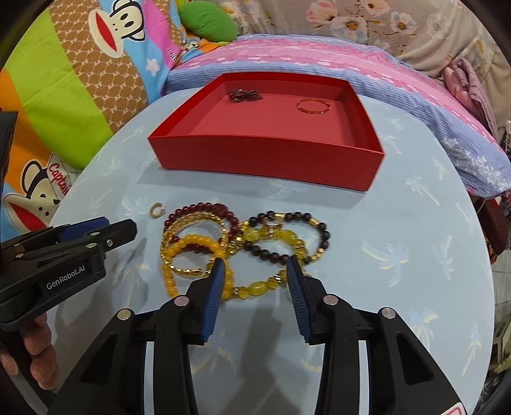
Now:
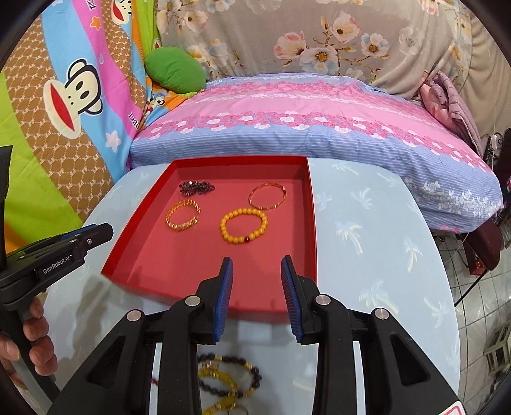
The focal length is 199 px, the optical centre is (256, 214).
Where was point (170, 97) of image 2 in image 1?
[204, 43]
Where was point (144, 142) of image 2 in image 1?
[183, 71]
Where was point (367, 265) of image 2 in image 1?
[406, 164]
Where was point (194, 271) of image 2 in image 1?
hidden
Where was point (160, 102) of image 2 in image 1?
[194, 45]
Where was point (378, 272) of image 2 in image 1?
[416, 171]
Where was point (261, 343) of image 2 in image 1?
[325, 205]
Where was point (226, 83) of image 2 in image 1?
[257, 38]
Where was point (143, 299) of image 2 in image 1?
[187, 173]
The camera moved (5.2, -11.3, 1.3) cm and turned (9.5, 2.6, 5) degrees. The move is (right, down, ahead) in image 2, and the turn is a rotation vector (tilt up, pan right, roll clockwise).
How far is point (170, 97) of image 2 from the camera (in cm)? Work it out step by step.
Same point in image 1: (204, 43)
Lens distortion: too large to triangulate
Estimated depth ~ 67.7 cm
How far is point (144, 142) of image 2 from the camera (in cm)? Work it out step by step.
Same point in image 1: (183, 71)
Lens distortion: too large to triangulate
Estimated depth ~ 46.4 cm
